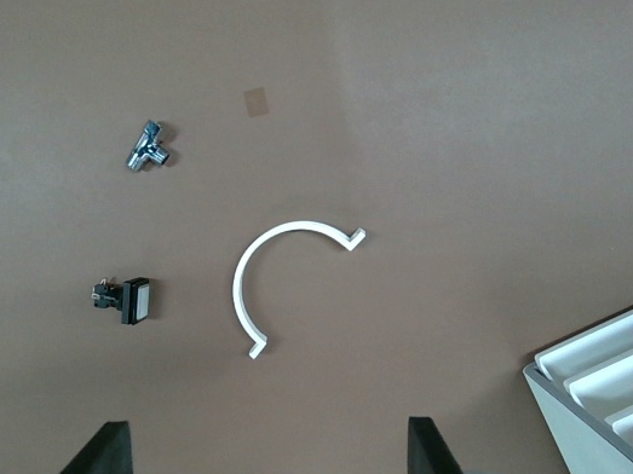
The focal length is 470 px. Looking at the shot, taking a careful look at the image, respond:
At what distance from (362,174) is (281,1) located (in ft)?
0.69

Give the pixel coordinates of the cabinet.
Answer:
(625, 398)

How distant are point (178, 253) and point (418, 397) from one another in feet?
1.12

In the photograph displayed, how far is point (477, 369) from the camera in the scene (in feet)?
1.90

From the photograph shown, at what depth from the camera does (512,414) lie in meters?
0.59

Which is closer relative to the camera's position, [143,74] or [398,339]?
[143,74]

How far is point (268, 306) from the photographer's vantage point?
558 mm

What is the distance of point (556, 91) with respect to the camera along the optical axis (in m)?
0.55

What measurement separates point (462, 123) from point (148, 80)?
0.36 metres

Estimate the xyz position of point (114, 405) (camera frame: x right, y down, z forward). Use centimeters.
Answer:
(-25.1, 20.9, 56.4)

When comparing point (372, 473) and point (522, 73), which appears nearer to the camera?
point (522, 73)

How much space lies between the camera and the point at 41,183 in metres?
0.53

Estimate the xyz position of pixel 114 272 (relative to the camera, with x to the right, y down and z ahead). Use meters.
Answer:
(-0.240, 0.042, 0.546)

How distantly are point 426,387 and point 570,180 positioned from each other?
30.0 centimetres

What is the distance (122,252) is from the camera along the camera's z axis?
54.4cm

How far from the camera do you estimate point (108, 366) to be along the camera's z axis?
558 mm

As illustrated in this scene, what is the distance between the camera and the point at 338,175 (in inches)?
21.48
